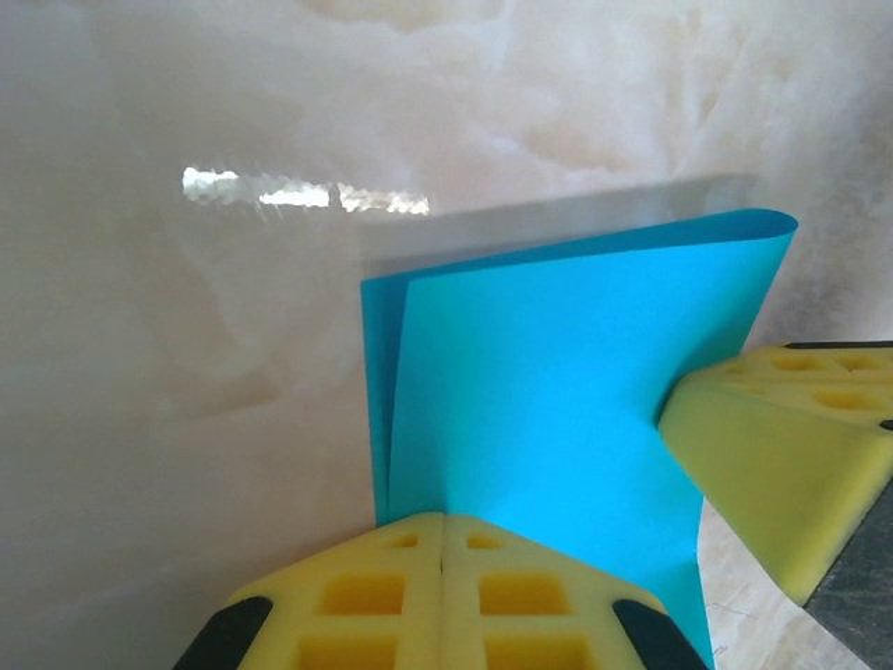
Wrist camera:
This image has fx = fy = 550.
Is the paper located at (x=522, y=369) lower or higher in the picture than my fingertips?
Higher
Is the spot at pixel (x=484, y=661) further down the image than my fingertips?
Yes
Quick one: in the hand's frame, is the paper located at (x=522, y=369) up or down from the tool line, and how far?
Up: 1.2 in
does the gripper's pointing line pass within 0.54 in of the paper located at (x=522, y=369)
No
